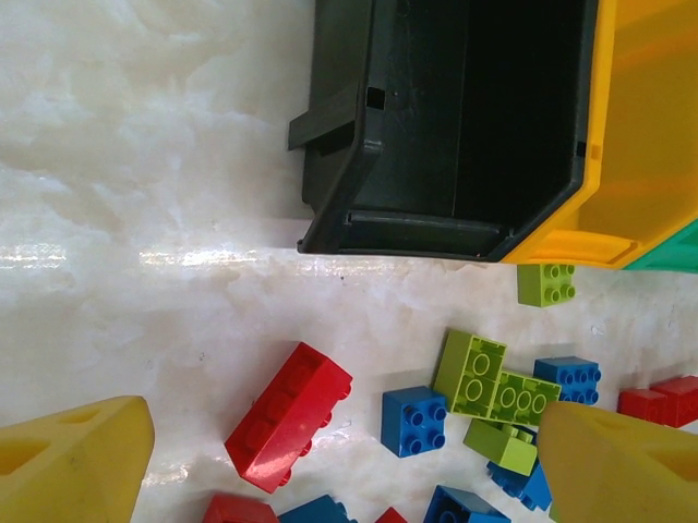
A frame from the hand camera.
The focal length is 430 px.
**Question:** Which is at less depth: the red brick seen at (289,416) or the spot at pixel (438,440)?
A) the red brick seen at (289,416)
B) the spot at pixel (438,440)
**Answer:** A)

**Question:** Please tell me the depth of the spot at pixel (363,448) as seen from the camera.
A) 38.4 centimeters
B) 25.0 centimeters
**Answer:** B)

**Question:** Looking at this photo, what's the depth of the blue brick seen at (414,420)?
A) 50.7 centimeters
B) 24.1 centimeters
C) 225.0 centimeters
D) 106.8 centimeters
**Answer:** B)

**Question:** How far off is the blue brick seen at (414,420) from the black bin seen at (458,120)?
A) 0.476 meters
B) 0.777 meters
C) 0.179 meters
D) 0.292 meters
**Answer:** C)

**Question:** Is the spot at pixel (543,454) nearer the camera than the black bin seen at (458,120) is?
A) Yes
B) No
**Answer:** A)

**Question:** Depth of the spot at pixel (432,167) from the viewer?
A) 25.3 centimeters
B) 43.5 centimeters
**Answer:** A)

